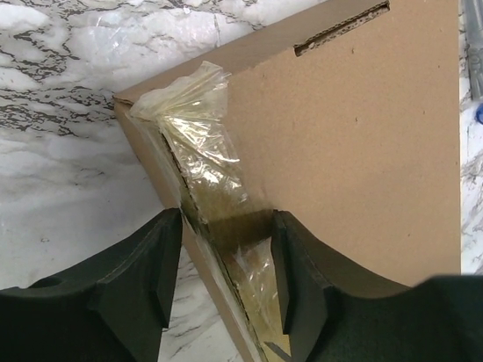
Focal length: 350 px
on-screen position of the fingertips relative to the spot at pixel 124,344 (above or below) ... above
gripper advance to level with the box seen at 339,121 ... 0.04 m
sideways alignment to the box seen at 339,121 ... 0.05 m to the right
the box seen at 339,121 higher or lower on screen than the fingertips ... higher
